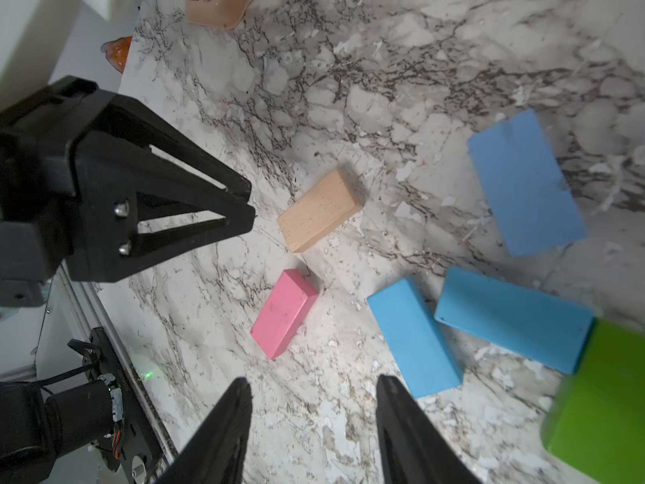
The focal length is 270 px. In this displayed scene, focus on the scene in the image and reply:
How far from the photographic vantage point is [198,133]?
0.921 ft

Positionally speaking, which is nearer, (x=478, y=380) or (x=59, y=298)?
(x=478, y=380)

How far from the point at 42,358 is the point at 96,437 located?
13.24 inches

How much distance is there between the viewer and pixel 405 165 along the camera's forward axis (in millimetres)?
175

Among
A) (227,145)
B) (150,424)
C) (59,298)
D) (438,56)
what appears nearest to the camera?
(438,56)

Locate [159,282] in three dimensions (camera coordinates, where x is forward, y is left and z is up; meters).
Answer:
(0.312, 0.194, -0.045)

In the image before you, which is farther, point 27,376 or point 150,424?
point 27,376

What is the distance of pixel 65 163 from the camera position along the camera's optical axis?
0.09m

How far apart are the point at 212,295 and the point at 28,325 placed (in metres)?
0.52

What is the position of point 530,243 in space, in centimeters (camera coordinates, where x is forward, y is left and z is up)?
(13.2, -9.7, 0.0)

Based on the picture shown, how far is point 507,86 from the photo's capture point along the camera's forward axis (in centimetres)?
15.0

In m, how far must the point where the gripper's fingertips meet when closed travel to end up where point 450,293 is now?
0.09

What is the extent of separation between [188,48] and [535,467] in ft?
1.40

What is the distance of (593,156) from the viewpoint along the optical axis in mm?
134

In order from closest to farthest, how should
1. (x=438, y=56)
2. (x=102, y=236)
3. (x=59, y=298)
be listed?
(x=102, y=236), (x=438, y=56), (x=59, y=298)

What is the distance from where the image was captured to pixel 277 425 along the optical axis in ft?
0.72

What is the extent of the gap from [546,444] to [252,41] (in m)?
0.33

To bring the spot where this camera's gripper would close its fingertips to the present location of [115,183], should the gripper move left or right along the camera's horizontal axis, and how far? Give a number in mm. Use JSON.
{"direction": "left", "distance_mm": 74}

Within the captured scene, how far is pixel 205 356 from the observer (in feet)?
0.88

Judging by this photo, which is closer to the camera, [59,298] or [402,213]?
[402,213]

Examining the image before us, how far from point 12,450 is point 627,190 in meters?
0.49

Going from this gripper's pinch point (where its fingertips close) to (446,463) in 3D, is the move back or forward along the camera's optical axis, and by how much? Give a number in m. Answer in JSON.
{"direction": "back", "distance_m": 0.032}

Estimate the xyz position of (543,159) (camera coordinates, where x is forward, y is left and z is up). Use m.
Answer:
(0.131, -0.102, 0.036)

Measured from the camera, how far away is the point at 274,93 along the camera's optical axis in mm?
230

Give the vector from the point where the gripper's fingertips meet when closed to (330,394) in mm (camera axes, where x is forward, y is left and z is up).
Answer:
(102, -10, -53)

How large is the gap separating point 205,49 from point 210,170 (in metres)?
0.21

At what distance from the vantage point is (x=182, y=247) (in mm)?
140
